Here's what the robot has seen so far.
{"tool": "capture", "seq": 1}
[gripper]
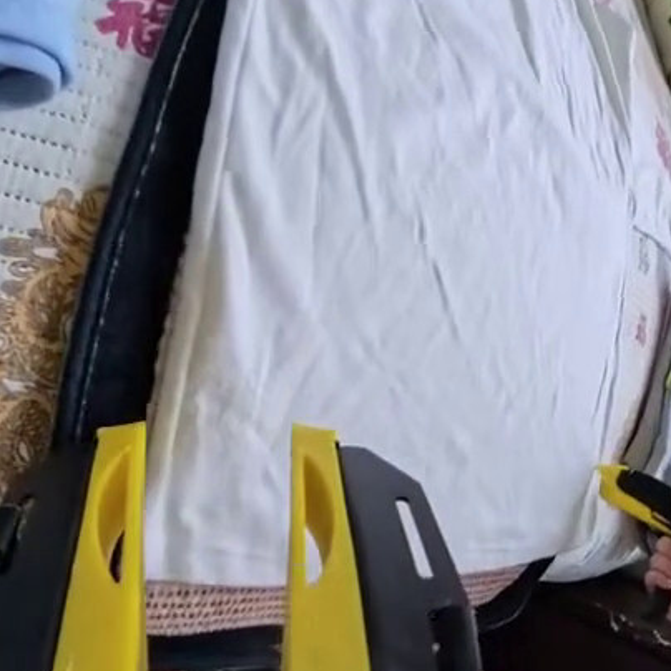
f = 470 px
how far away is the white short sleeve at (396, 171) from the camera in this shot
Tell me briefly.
Maybe 30.2cm.
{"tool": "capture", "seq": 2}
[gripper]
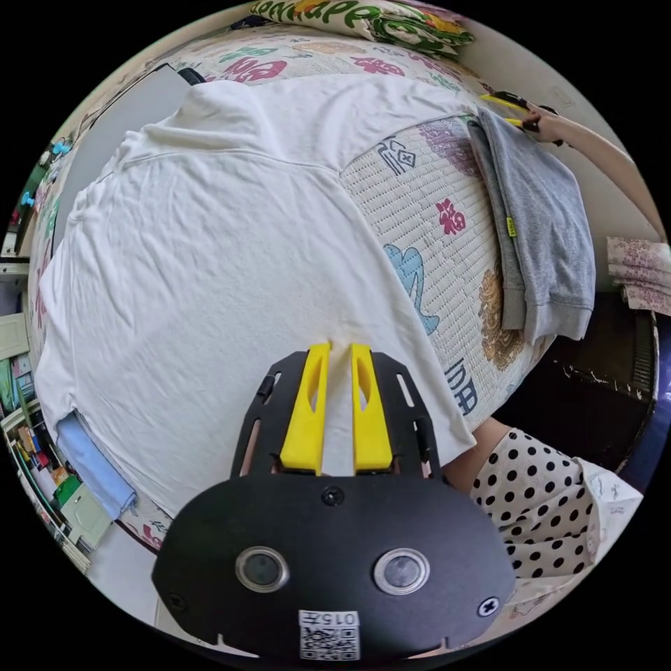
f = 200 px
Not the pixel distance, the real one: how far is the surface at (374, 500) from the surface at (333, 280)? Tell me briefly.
Roughly 14.0cm.
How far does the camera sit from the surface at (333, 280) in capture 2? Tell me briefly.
About 14.9cm.
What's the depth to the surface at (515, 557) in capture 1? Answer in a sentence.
It's 44.7cm away.
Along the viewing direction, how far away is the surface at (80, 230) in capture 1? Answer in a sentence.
The camera is 20.0cm from the surface at (80, 230) in capture 1.
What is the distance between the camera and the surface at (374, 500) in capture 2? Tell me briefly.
Estimated at 4.8cm.
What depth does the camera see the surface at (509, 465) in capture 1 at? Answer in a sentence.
The surface at (509, 465) in capture 1 sits about 40.7cm away.
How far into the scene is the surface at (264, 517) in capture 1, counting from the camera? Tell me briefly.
About 24.8cm.
